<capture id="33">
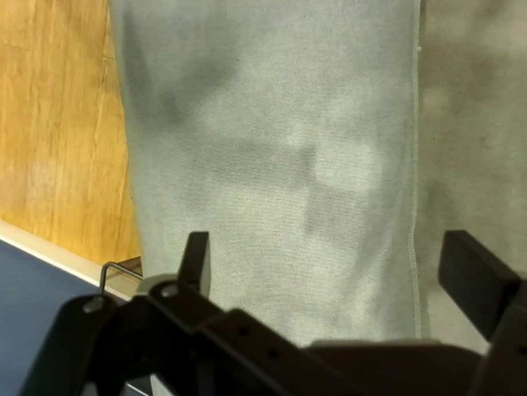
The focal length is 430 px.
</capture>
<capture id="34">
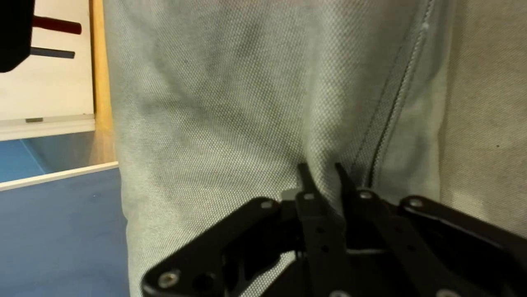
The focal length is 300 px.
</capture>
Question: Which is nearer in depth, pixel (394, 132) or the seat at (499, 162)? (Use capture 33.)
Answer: pixel (394, 132)

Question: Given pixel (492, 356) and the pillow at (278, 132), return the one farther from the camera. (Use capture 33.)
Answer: pillow at (278, 132)

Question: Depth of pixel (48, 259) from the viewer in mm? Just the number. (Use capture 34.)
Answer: 911

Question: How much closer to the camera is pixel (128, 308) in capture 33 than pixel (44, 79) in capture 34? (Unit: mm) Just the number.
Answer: 1687

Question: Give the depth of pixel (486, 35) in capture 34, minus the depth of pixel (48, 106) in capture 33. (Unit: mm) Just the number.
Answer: -1099

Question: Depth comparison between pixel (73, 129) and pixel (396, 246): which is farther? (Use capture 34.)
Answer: pixel (73, 129)

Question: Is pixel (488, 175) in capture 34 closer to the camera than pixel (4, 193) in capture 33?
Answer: Yes

